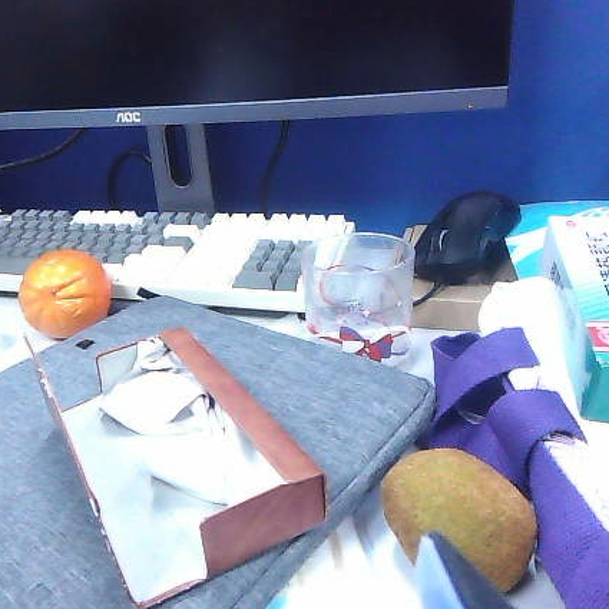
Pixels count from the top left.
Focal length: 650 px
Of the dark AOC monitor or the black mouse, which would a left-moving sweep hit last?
The dark AOC monitor.
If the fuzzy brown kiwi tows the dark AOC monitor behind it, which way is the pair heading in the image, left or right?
Right.
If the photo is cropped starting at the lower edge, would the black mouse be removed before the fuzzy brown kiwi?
No.
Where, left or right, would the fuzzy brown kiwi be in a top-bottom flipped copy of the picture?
Right.
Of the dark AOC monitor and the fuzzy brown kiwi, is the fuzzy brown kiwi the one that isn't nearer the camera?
No.
